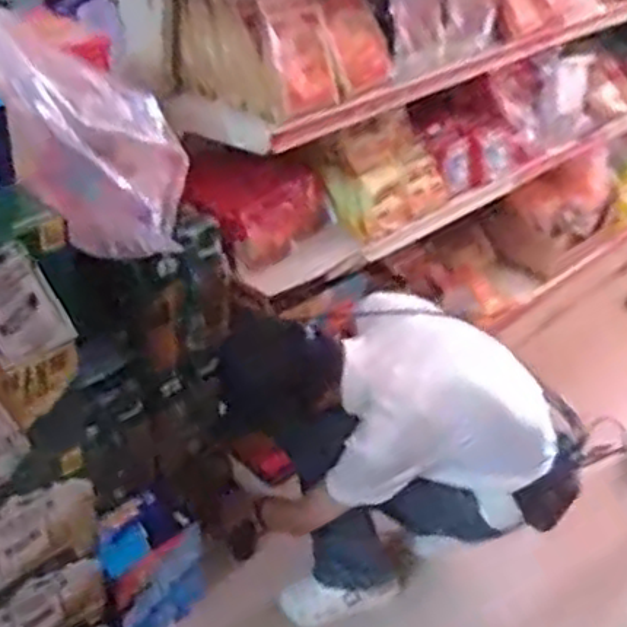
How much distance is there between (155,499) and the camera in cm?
175.8

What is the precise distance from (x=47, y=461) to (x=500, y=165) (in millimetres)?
1497

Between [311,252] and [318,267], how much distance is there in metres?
0.05

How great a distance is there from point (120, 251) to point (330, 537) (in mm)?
843

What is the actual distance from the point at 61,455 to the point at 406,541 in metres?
0.88

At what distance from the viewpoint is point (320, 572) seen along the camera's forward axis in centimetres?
190.2

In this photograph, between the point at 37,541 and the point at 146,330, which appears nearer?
the point at 37,541

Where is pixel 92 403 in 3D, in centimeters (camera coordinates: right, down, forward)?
(-42.4, 17.3, 166.2)

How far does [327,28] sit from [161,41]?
32.8 centimetres

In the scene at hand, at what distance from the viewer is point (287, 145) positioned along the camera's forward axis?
64.34 inches

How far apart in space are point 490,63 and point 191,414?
1087 millimetres

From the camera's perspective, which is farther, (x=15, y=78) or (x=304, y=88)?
(x=304, y=88)

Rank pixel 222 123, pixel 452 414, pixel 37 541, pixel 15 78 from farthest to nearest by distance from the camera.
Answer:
pixel 222 123
pixel 452 414
pixel 37 541
pixel 15 78

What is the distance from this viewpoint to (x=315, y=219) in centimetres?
196.1

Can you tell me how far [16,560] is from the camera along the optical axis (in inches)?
54.10

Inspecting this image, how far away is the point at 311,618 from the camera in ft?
6.23

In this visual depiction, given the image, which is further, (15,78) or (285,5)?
(285,5)

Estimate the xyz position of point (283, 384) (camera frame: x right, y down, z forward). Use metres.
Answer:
(-0.062, 0.146, 1.781)

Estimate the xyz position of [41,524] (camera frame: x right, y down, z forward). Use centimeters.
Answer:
(-43.3, 33.6, 136.7)

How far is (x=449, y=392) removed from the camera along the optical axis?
1.57 metres

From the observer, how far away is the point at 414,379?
1.58 m

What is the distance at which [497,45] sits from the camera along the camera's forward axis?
209.3 centimetres

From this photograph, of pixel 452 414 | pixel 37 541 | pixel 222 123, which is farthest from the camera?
pixel 222 123
